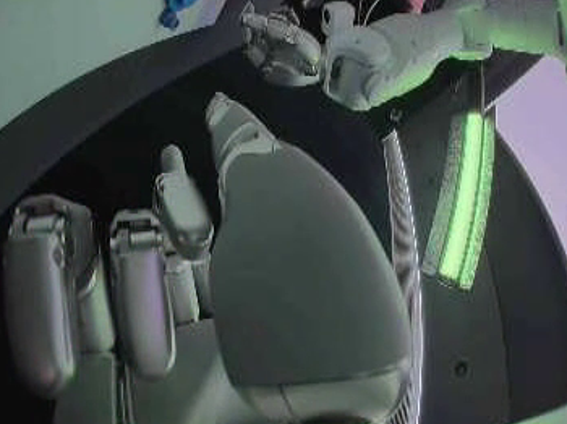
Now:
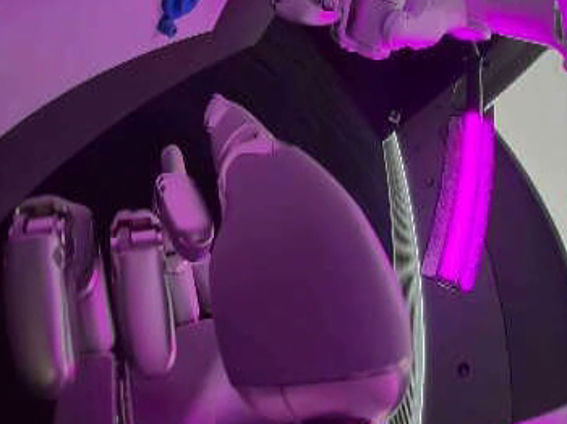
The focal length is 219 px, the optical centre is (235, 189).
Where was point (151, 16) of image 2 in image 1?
[153, 9]
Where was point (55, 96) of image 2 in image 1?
[55, 88]
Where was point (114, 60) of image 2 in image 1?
[115, 53]
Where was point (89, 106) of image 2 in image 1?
[90, 99]
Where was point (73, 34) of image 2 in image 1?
[74, 26]
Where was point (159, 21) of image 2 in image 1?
[161, 14]
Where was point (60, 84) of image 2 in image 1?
[60, 77]
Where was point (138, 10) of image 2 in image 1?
[140, 2]
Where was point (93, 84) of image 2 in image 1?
[93, 77]
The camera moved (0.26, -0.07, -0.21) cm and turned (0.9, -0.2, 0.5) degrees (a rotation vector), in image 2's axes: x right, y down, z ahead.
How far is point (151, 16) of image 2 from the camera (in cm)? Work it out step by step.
Match in image 1: (153, 9)
Lens distortion: too large to triangulate
Estimated depth ≈ 22.7 cm
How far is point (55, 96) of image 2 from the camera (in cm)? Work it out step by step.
Match in image 1: (55, 88)
Lens distortion: too large to triangulate
Estimated depth ≈ 17.5 cm
